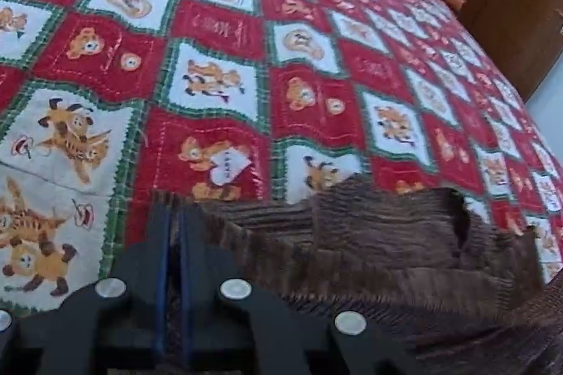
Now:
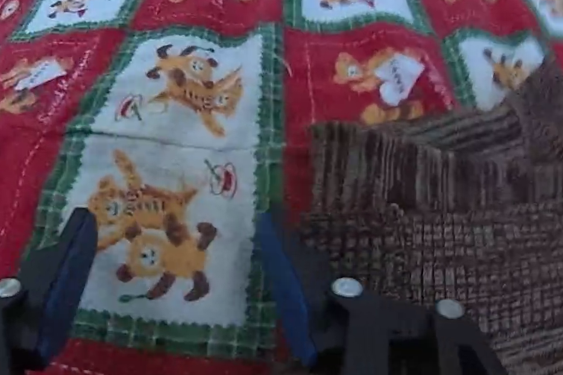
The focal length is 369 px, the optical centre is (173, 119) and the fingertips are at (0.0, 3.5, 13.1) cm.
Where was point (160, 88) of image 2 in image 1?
[47, 135]
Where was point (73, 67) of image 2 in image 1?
out of view
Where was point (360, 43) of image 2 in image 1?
[206, 132]
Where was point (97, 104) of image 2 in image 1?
out of view
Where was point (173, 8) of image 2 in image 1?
[68, 63]
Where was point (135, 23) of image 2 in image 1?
[36, 69]
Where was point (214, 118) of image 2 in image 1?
[83, 167]
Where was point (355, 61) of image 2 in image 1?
[198, 146]
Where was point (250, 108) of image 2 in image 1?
[111, 166]
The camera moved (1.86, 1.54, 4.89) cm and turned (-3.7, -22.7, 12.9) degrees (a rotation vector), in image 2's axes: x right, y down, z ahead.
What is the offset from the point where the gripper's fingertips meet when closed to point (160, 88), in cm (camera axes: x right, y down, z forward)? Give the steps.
Same point in image 1: (47, 135)
Lens distortion: too large to triangulate
Estimated depth ≈ 16.0 cm
Right of the camera = (x - centre x) * depth / focal length = (160 - 173) * 16.0 / 369 = -0.6 cm
Down from the camera = (y - centre y) * depth / focal length = (88 - 119) * 16.0 / 369 = -1.3 cm
From the fingertips = (right, down, depth) - fingertips = (-0.6, -1.3, 16.0) - (0.0, 3.5, 13.1) = (-0.6, -4.8, 2.9) cm
Between the fingers? no
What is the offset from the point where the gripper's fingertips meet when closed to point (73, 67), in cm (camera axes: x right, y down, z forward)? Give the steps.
Same point in image 1: out of view, so can't triangulate
Estimated depth ≈ 18.0 cm
Right of the camera = (x - centre x) * depth / focal length = (73 - 173) * 18.0 / 369 = -4.9 cm
Down from the camera = (y - centre y) * depth / focal length = (67 - 119) * 18.0 / 369 = -2.5 cm
From the fingertips = (right, down, depth) - fingertips = (-4.9, -2.5, 18.0) - (0.0, 3.5, 13.1) = (-4.9, -6.0, 4.9) cm
Between the fingers? no
